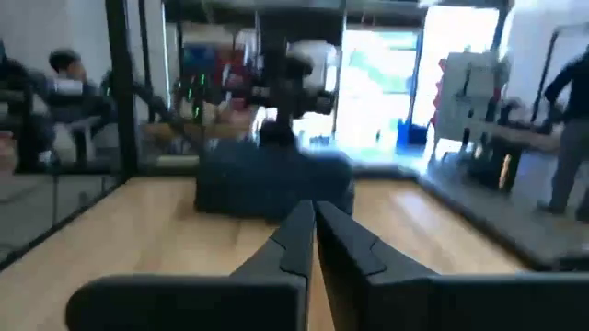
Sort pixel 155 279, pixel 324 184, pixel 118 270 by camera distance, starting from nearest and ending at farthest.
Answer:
pixel 155 279, pixel 118 270, pixel 324 184

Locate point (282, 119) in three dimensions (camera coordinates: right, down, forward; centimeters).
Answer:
(-2.5, -9.6, 60.2)

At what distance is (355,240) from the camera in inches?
2.90

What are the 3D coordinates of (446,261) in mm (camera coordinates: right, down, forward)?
(219, 137, 427)

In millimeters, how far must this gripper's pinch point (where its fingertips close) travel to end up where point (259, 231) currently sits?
407

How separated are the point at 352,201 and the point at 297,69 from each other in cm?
27.6

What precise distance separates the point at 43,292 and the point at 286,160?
373mm

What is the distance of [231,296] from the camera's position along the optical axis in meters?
0.035

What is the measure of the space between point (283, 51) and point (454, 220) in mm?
456

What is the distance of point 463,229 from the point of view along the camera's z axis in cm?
52.1

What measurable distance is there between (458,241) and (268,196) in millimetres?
326

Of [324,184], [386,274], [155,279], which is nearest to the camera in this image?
[155,279]

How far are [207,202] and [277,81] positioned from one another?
26.5 centimetres

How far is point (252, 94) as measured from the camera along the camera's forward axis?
0.568 m

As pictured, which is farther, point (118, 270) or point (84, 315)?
point (118, 270)

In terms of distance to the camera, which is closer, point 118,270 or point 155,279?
point 155,279

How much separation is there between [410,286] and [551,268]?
513mm

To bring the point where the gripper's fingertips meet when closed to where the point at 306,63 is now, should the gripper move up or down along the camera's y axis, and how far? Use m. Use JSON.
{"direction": "up", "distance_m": 0.218}

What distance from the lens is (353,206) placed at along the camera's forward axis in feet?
1.821

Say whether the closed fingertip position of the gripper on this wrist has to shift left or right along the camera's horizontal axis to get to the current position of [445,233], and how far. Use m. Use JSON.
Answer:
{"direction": "right", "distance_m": 0.247}

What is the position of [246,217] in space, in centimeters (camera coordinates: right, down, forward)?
(-8.9, 9.4, 54.9)

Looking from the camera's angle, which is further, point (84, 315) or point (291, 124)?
point (291, 124)

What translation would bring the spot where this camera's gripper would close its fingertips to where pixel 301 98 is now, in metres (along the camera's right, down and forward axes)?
(0.003, -0.149, 0.464)

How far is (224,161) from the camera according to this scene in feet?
1.802

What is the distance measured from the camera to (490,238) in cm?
49.4

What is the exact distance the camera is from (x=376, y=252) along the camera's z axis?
2.65 inches

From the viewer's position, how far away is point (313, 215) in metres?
0.091
